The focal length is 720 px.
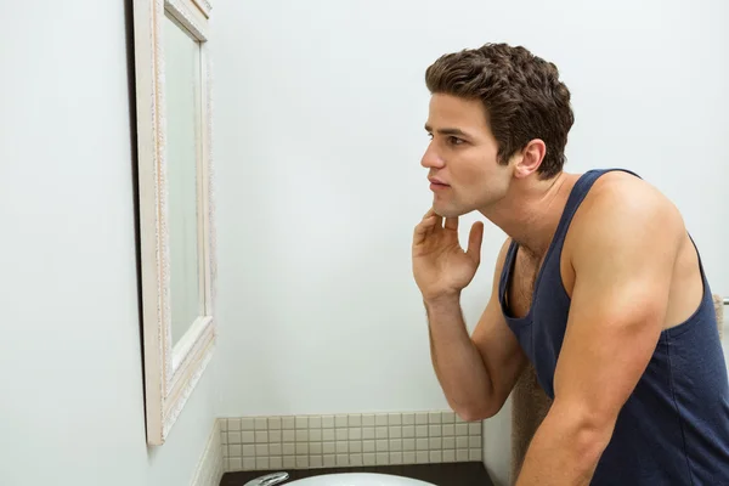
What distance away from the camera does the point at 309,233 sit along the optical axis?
1.80m

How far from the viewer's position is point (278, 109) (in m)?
1.76

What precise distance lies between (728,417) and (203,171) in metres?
1.14

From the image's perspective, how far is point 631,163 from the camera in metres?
1.85

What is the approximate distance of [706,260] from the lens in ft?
6.22

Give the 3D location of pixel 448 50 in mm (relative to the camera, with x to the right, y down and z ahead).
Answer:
(209, -476, 1772)

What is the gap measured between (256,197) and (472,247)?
0.58m

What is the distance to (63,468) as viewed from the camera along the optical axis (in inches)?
29.2

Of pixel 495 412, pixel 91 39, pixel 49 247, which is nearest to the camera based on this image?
pixel 49 247

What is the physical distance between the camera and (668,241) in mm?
1019

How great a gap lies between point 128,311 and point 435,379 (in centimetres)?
106

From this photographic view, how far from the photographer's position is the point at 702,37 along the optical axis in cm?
183

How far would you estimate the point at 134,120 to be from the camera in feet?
3.33

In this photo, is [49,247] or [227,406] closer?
[49,247]

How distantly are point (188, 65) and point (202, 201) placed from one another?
11.9 inches

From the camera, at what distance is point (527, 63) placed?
1.23m

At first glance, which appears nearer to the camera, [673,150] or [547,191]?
[547,191]

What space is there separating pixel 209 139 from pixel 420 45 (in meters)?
0.56

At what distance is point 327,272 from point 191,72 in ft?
1.97

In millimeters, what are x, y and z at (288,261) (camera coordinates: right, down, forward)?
(-191, 47, 1806)

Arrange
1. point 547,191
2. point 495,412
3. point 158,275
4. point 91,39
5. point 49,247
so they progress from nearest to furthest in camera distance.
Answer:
1. point 49,247
2. point 91,39
3. point 158,275
4. point 547,191
5. point 495,412

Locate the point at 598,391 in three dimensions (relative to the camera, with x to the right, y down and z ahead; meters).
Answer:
(0.32, 0.20, 0.98)

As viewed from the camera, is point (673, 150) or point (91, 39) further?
point (673, 150)
